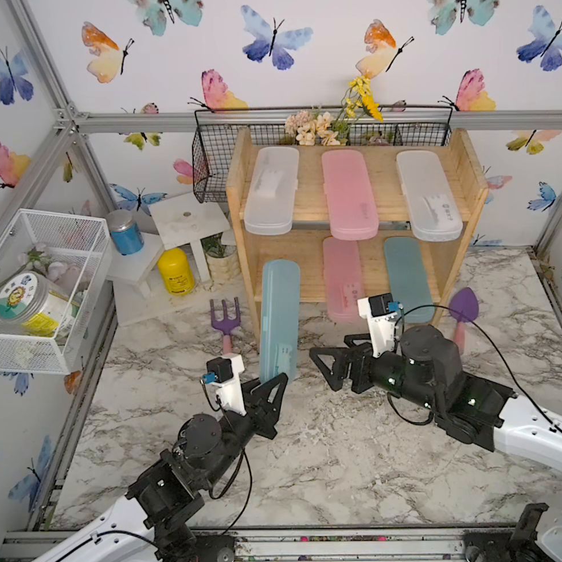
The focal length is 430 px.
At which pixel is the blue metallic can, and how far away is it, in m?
(125, 234), 0.974 m
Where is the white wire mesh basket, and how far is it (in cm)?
(35, 308), 63.7 cm
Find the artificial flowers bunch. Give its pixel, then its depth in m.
(313, 127), 0.829 m
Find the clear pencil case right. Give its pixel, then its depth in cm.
(432, 209), 67.1 cm
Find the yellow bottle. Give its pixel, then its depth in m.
(179, 278), 1.060 m
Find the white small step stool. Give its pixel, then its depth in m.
(169, 267), 1.038 m
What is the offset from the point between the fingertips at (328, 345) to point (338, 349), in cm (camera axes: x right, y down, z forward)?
1.1, -0.6, -9.6
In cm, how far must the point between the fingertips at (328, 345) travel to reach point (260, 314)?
12.6
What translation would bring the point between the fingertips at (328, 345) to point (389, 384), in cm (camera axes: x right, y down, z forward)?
8.6, 4.4, -9.7
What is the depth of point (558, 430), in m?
0.496
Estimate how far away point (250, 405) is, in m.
0.657
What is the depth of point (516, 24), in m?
0.839
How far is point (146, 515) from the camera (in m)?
0.553
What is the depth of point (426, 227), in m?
0.657
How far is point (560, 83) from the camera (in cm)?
90.4
